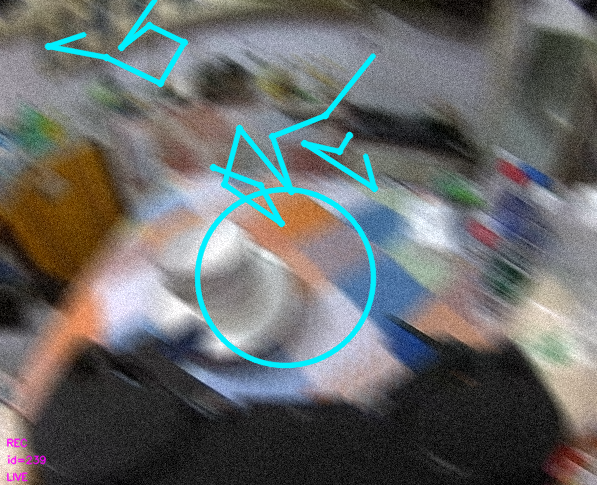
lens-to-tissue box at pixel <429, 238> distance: 17.7 inches
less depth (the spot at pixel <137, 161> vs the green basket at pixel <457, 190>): The green basket at pixel <457, 190>
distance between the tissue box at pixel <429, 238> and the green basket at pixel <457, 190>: 6.4 inches
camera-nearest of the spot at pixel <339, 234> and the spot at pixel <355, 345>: The spot at pixel <355, 345>
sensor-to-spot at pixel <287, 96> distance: 57.3 inches
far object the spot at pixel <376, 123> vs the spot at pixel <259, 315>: The spot at pixel <376, 123>
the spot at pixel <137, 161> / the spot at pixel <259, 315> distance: 66.0 inches
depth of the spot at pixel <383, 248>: 20.0 inches
